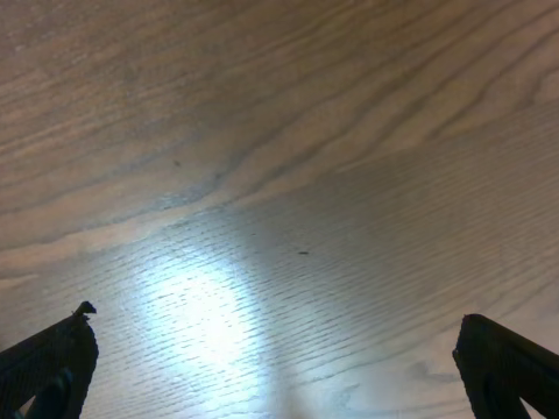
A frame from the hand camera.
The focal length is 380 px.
The picture puts point (373, 363) at a depth of thirty-one centimetres.
Seen from the camera, point (319, 86) lies at a depth of twenty-four centimetres.
Point (7, 309) lies at roughly twenty-six centimetres from the camera.
Point (410, 47) lies at roughly twenty-four centimetres from the camera.
The distance from the camera to point (547, 192) is twenty-eight centimetres.
The picture puts point (430, 325) at a depth of thirty-one centimetres.
The camera sees point (46, 91) at a depth of twenty-two centimetres.
The direct distance between point (373, 363) and point (319, 86) works out to twenty-two centimetres.
